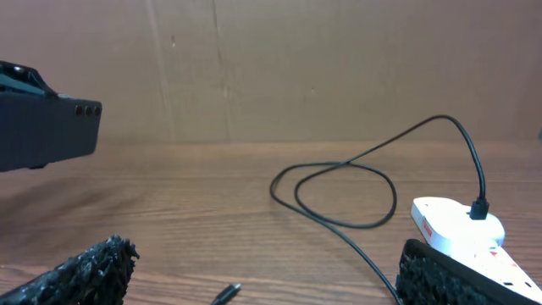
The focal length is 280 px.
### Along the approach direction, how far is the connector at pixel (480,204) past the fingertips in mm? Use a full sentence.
The approach depth from the fingertips to the connector at pixel (480,204) is about 161 millimetres.

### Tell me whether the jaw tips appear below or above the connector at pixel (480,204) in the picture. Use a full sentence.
The jaw tips appear below the connector at pixel (480,204) in the picture.

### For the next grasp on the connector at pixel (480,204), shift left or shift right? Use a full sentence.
For alignment with the connector at pixel (480,204), the direction of travel is right.

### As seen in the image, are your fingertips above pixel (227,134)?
No.

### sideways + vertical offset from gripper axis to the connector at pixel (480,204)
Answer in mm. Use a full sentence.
The sideways and vertical offset from the gripper's axis to the connector at pixel (480,204) is 216 millimetres right and 94 millimetres down.

